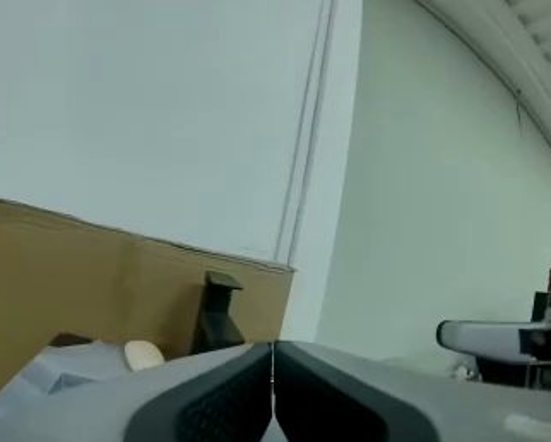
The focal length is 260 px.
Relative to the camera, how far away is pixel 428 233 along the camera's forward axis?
3.314 feet

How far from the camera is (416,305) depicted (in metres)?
0.976

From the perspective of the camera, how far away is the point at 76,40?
1.336ft

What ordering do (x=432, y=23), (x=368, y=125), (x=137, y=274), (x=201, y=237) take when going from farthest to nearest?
(x=432, y=23), (x=368, y=125), (x=201, y=237), (x=137, y=274)

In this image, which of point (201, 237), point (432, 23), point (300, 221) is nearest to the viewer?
point (201, 237)

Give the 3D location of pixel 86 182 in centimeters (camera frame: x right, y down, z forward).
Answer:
(-35.3, -7.1, 41.9)

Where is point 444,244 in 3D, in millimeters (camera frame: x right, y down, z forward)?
(767, 107, 1052)

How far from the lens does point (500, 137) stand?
1.351 m

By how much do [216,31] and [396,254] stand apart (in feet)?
3.057

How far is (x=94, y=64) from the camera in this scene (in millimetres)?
425

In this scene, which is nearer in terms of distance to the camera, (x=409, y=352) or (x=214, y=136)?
(x=214, y=136)

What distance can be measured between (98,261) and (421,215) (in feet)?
3.614

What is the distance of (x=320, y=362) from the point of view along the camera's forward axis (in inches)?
3.43

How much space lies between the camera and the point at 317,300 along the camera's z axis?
54.4 centimetres

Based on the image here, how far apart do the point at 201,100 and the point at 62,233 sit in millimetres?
373

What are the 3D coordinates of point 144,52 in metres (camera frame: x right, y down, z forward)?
(-0.283, -0.363, 0.464)

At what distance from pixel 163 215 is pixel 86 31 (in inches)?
17.91

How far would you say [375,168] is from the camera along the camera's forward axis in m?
0.910

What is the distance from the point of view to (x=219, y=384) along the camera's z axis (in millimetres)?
73

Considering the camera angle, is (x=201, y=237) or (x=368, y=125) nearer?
(x=201, y=237)

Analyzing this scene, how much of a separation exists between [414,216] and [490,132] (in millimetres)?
990

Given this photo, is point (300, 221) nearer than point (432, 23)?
Yes

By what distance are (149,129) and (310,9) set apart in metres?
0.584
